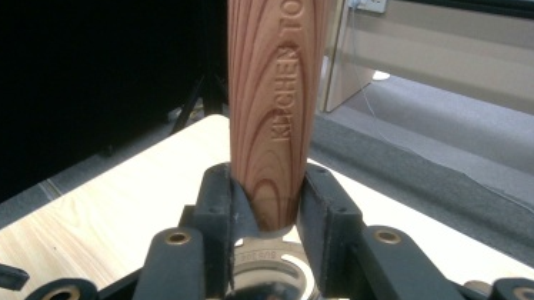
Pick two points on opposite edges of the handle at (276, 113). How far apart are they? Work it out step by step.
Actual size ≈ 2.3 cm
Edges: (230, 113), (313, 113)
Size in the image = 313 − 230 = 83 px
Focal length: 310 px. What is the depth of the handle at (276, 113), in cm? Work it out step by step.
Depth = focal length × actual size / size in the image = 310 × 2.3 / 83 = 8.6 cm
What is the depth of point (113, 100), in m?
1.172
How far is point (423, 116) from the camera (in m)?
1.815
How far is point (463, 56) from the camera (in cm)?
128.4
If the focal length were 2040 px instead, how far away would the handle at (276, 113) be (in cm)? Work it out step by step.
Depth = focal length × actual size / size in the image = 2040 × 2.3 / 83 = 56.5 cm
